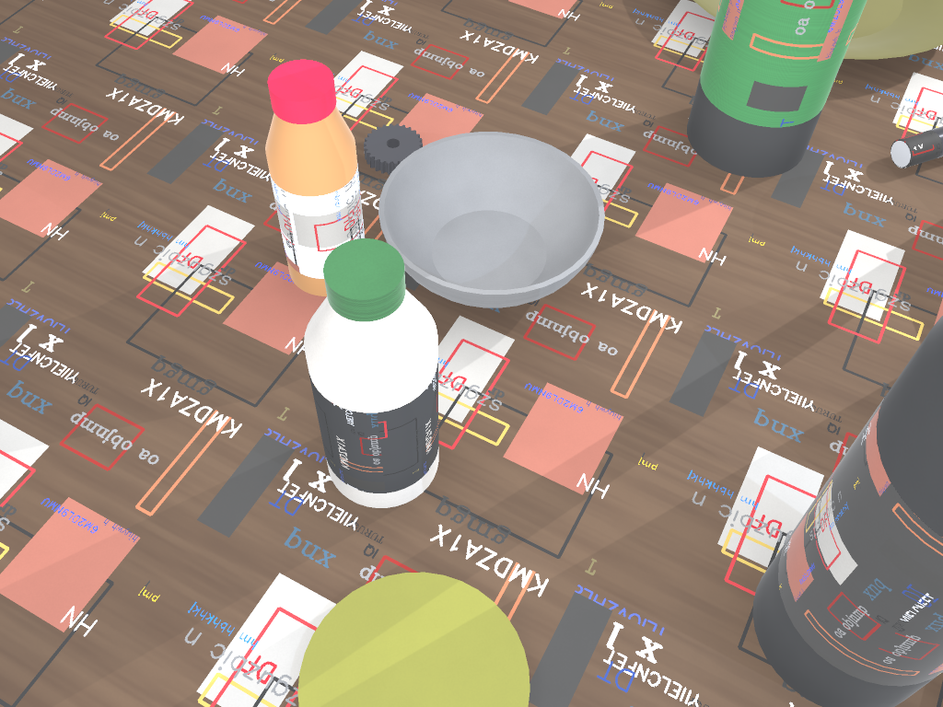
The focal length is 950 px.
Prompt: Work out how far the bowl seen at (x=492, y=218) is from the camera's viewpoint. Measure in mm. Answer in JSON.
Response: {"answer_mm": 557}

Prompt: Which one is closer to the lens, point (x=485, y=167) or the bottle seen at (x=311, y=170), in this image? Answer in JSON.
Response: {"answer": "bottle seen at (x=311, y=170)"}

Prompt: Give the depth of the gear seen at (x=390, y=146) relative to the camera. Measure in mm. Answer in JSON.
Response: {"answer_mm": 593}

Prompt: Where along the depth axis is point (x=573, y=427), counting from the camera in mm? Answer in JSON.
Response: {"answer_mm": 479}

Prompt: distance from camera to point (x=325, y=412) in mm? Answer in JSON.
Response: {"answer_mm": 397}

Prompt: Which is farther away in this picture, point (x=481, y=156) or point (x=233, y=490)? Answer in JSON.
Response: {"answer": "point (x=481, y=156)"}

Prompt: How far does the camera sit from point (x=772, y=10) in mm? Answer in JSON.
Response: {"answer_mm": 500}

